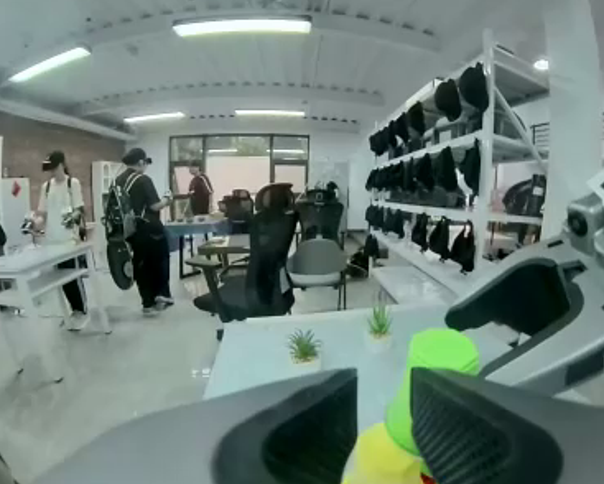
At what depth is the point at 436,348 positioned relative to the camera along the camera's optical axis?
0.438 feet

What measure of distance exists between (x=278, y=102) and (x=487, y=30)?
13.314 ft

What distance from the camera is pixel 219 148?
17.103ft

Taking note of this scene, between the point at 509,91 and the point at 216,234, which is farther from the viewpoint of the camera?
the point at 216,234

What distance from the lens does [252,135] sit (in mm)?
5146

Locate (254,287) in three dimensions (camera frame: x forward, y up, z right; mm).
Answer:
(1440, -252, -274)

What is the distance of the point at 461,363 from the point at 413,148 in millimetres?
2332

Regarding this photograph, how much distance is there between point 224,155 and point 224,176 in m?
0.440

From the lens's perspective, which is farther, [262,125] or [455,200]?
[262,125]

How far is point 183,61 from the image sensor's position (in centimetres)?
299.9

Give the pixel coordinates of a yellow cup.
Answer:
(384, 478)

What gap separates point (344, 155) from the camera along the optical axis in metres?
5.104

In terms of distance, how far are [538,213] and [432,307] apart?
1.111 metres

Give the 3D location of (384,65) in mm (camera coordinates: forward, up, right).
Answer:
(2881, 2460, 971)

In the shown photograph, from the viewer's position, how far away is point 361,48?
256.4cm

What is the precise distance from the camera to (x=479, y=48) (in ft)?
5.231

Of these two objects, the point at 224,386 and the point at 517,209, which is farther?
the point at 517,209

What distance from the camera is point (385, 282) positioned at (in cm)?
257.4
